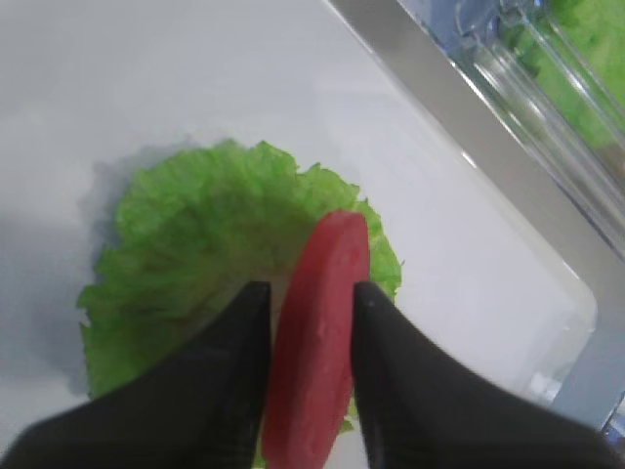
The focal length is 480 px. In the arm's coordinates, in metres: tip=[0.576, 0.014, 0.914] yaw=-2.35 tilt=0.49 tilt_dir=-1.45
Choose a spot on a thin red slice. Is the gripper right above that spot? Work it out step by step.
Thin red slice: pixel (309, 393)
Where the gripper would land: (313, 317)
Error right in the picture ≈ -0.002 m
Error up in the picture ≈ -0.018 m
Picture right, in the arm's axes = (cos(yaw), sin(yaw)) = (cos(-2.35), sin(-2.35)) = (-0.703, -0.711)
Picture up, in the arm's axes = (-sin(yaw), cos(yaw)) = (0.711, -0.703)
Move = error right × picture right + error up × picture up = -0.002 × (-0.703, -0.711) + (-0.018) × (0.711, -0.703) = (-0.011, 0.014) m
New position = tip + move = (0.576, 0.014) + (-0.011, 0.014) = (0.565, 0.028) m
Distance to move = √((-0.011)² + 0.014²) = 0.018 m
Lined up (within 0.02 m)? 0.018 < 0.02, so yes
